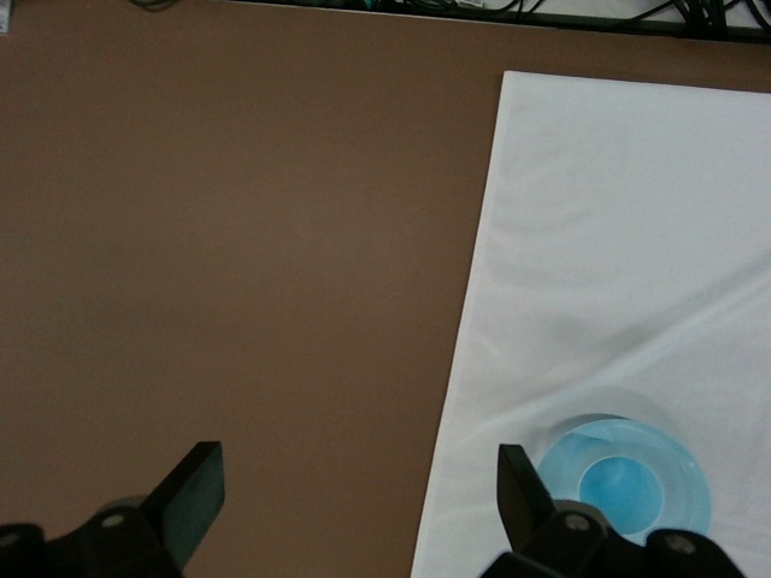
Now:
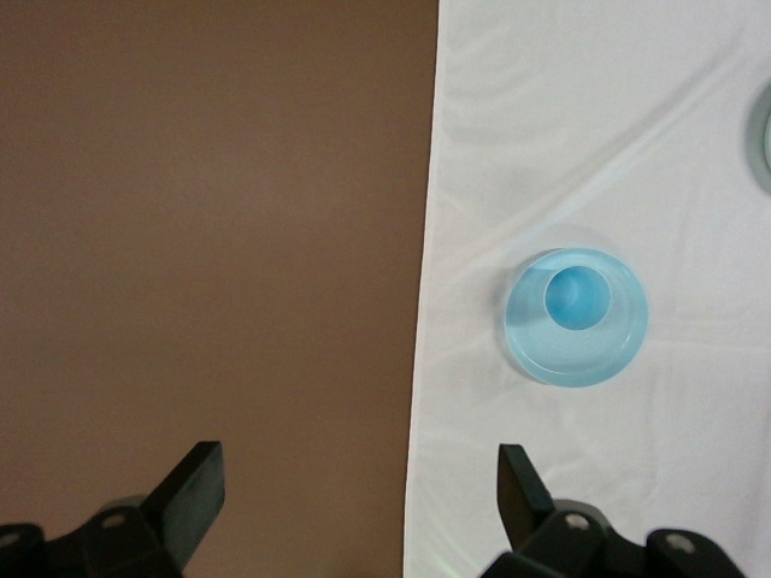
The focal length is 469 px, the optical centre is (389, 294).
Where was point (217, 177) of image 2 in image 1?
[239, 282]
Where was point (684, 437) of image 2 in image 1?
out of view
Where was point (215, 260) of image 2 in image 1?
[224, 368]
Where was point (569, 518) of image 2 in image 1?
on the gripper
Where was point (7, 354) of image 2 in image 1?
[12, 429]
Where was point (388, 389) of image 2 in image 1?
[389, 539]
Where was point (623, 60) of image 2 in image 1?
[705, 211]
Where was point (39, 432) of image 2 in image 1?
[27, 514]
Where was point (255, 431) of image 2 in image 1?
[241, 556]
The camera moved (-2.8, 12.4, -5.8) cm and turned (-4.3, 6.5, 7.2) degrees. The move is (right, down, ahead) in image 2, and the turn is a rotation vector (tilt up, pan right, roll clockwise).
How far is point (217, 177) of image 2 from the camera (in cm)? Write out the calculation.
Match in image 1: (239, 282)
Lens distortion: small
With the camera's turn undone = (239, 282) rotated by (4.3, -6.5, -7.2) degrees = (175, 269)
Disparity in y = 269 - 177 = 92 px
Pixels from centre = 269 - 294 = -25 px
Depth = (focal length * move down - pixels from centre * move ahead) / disparity = (469 * 12.4 - (-25) * (-5.8)) / 92 = (5815.6 - 145) / 92 = 5670.6 / 92 = 61.6 cm
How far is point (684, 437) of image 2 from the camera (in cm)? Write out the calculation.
Match in image 1: out of view, so can't triangulate
Estimated depth: about 62.5 cm
